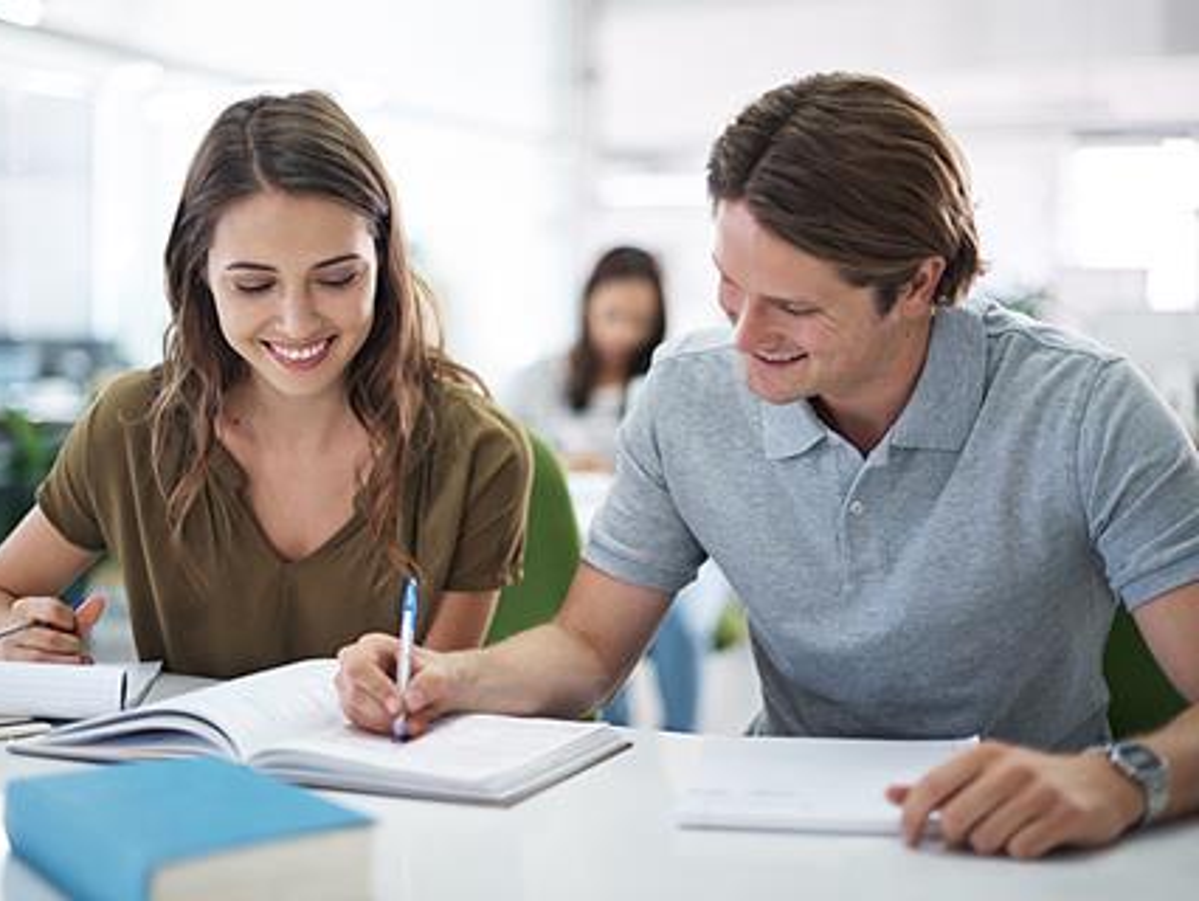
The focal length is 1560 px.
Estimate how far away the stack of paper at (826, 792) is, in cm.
110.4
